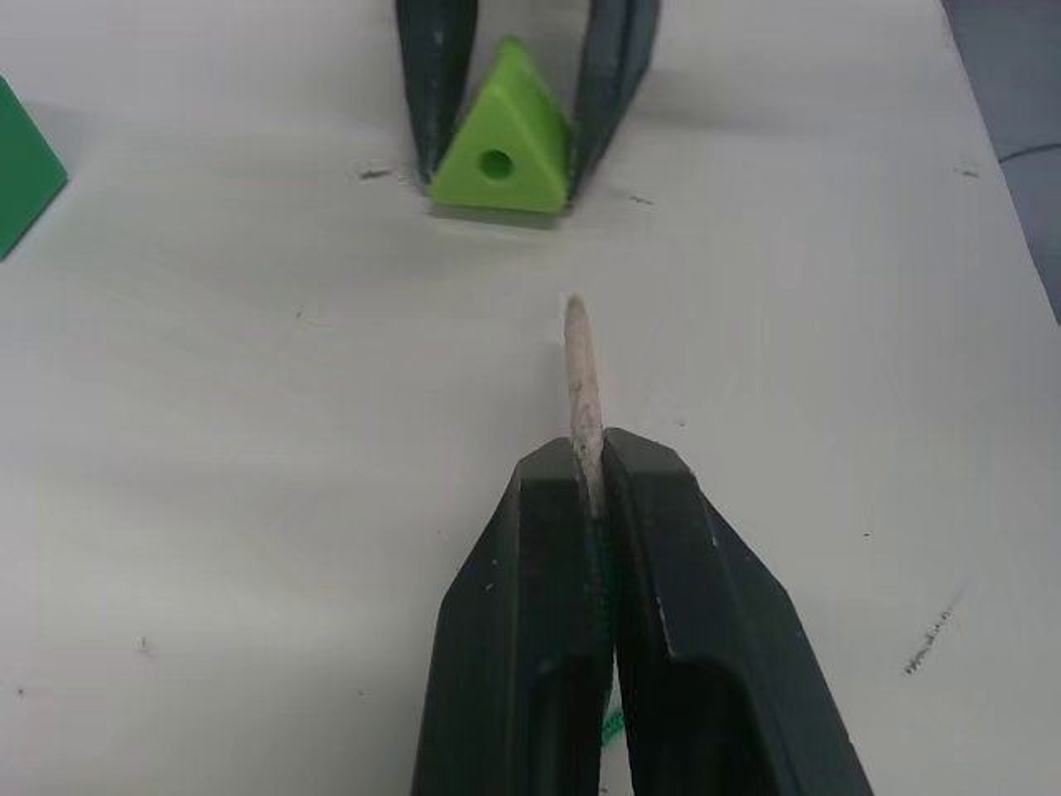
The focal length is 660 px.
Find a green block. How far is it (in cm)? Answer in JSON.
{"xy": [506, 156], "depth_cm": 14.9}
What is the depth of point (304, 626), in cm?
10.2
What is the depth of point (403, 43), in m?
0.15
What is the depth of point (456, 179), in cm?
15.0
